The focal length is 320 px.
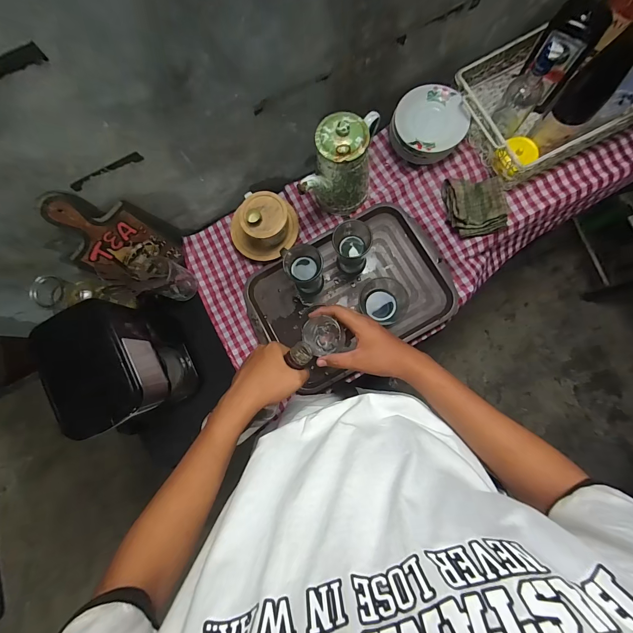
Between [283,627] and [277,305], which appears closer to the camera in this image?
[283,627]

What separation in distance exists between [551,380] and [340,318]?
4.536 feet

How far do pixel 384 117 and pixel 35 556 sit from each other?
2.260 meters

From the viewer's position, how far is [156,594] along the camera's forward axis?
30.8 cm

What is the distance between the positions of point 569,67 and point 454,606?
0.847 metres

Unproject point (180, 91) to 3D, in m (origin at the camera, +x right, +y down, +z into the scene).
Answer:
(-0.199, -0.329, 0.451)

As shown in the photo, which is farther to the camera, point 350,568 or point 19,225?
point 19,225

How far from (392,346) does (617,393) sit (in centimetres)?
150.7

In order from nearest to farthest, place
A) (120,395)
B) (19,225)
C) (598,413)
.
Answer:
(120,395) < (19,225) < (598,413)

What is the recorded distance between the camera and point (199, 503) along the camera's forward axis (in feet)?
1.147

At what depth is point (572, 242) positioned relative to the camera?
1.356 m

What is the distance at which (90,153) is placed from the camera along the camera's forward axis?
47.4 centimetres

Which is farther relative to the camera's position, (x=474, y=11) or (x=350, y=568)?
(x=474, y=11)

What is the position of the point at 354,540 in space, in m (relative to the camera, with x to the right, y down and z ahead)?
(0.026, 0.156, 0.224)

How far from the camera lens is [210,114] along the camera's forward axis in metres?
0.511

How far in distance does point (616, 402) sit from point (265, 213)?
1619 mm

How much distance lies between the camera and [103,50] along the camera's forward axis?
0.365 m

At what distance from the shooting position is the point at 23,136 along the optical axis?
0.416m

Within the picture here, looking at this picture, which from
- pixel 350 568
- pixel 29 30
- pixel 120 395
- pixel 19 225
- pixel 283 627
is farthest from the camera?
pixel 19 225

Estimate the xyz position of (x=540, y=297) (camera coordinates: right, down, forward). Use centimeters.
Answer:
(98.8, -8.5, 142.4)

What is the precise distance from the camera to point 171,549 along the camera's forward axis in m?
0.325

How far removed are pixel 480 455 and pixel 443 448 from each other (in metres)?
0.067

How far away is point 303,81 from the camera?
53.7 cm
